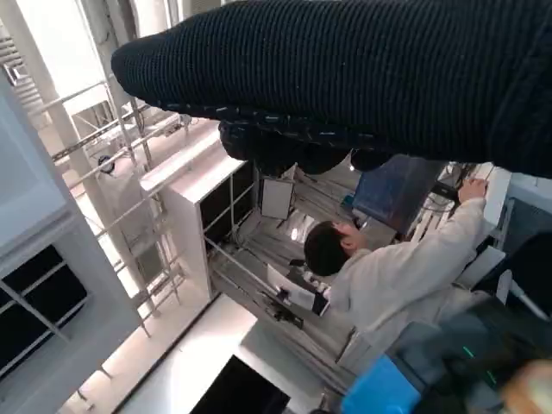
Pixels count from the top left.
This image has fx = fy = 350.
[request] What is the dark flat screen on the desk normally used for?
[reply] Displaying a computer's output
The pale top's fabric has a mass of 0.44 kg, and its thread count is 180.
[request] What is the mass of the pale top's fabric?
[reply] 0.44 kg
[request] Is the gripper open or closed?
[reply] It can't be told for sure, because no gripper jaws are plainly visible in this view.
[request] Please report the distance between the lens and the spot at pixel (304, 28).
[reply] Roughly 65 mm.
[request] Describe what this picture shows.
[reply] A tilted view of a bright indoor workspace shows a dark ribbed knit shape across the top, a dark-haired person in a pale top by a monitor, and white structures with metal railings.
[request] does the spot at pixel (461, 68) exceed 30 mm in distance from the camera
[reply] yes
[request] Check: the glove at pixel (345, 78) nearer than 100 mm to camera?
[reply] yes
